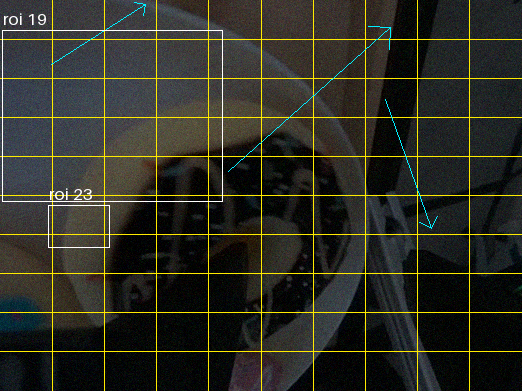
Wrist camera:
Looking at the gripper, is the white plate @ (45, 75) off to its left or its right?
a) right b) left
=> b
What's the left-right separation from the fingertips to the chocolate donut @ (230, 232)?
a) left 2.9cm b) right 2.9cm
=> a
